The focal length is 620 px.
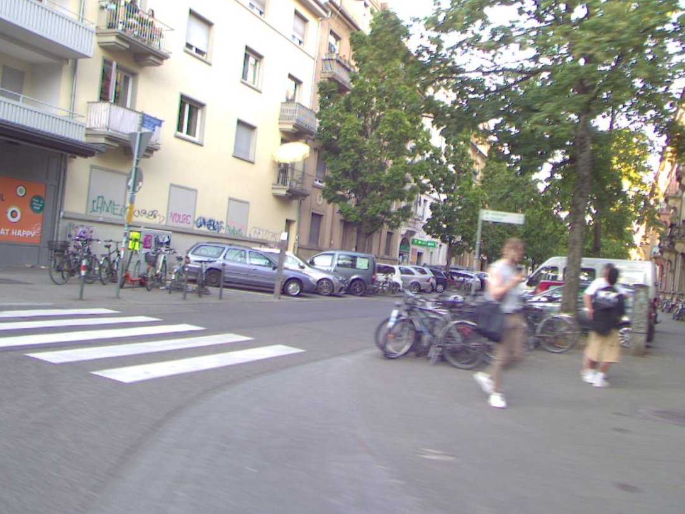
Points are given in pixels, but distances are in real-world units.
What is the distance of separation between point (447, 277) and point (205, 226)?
73.4ft

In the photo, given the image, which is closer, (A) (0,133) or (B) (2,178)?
(A) (0,133)

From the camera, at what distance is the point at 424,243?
182 ft

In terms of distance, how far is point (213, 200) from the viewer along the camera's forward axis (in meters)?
26.7

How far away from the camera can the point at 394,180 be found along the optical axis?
2765 cm

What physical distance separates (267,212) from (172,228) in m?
7.25

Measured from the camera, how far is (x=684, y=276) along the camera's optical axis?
1429 inches

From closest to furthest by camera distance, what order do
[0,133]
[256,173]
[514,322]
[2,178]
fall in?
[514,322] < [0,133] < [2,178] < [256,173]

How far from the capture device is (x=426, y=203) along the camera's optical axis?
55.5m

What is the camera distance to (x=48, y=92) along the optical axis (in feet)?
63.8

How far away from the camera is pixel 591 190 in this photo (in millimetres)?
15619

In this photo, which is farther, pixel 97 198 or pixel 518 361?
pixel 97 198

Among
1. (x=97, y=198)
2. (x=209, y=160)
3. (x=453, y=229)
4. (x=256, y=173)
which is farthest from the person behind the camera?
(x=453, y=229)

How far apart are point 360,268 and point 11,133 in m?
14.3

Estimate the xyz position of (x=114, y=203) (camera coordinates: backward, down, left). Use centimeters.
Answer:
(-2167, -179, 790)

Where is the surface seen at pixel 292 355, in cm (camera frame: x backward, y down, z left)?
(-936, 143, 76)

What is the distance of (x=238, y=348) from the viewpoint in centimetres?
924

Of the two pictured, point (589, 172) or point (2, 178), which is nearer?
point (589, 172)

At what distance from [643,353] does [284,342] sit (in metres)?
7.97

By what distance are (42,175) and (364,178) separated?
43.9ft

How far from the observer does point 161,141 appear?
23.5m

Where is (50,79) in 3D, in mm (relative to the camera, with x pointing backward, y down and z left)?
(-19458, -5294, 9063)

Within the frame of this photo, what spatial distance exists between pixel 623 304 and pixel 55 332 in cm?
789
